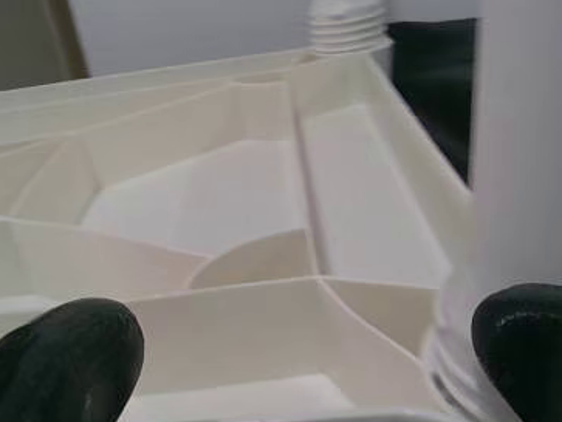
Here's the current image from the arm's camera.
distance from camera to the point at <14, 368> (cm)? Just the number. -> 6.9
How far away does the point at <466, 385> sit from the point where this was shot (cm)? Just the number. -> 11.6
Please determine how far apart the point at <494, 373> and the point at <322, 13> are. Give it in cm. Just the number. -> 41.6
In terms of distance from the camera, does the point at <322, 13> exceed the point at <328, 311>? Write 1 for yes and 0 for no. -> 1
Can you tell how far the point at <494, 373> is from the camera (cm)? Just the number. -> 9.4
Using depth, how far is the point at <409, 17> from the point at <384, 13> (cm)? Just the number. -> 1.8
